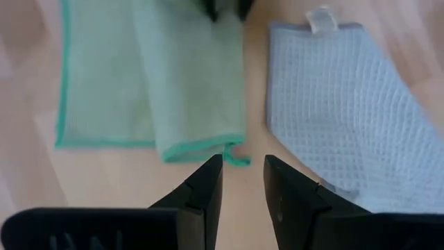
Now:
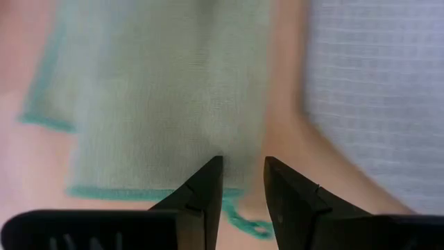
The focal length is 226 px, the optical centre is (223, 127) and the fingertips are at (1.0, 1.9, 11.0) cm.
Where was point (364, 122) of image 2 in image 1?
[302, 134]
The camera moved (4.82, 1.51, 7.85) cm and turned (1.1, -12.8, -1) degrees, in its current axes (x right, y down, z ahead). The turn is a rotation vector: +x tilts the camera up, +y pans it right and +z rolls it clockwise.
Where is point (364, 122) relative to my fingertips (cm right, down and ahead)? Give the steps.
Same point in image 1: (302, 134)
Lens distortion: small
Corrected for the turn = (302, 134) rotated by (-1.1, 12.8, 1) degrees = (364, 141)
Parallax in y = 141 - 122 = 19 px
Pixels from centre = 141 - 127 = 14 px
Depth = (focal length * move down - pixels from centre * move ahead) / parallax = (226 * 1.51 - 14 * 7.85) / 19 = (341.26 - 109.9) / 19 = 231.36 / 19 = 12.2 cm
Right of the camera = (x - centre x) * depth / focal length = (364 - 223) * 12.2 / 226 = 7.6 cm
Down from the camera = (y - centre y) * depth / focal length = (122 - 127) * 12.2 / 226 = -0.3 cm
Offset = (right, down, depth) - fingertips = (7.6, -0.3, 12.2) - (1.0, 1.9, 11.0) = (6.6, -2.2, 1.2) cm
Between the fingers? no
